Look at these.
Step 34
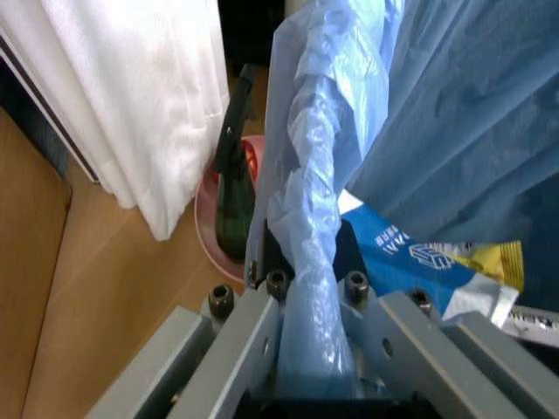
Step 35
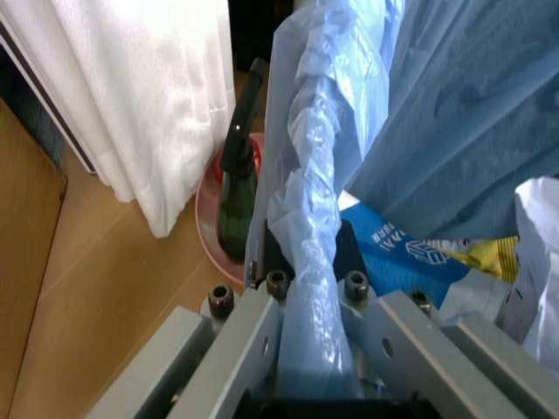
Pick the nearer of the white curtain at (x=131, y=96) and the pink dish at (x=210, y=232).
The white curtain.
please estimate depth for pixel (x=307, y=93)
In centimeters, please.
11.1 cm.
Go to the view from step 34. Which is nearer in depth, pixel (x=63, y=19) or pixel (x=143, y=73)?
Pixel (x=63, y=19).
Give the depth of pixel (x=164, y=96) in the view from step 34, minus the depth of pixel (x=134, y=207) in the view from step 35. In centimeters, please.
-11.1 cm.
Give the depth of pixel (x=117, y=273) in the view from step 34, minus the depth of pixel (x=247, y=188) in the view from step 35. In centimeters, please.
9.3 cm.
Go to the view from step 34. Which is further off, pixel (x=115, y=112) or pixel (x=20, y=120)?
Pixel (x=20, y=120).
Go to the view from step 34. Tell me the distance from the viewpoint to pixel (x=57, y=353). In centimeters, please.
40.6 cm.
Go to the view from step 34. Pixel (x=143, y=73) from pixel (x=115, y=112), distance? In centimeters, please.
4.6 cm.
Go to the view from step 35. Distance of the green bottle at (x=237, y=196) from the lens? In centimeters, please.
36.2 cm.
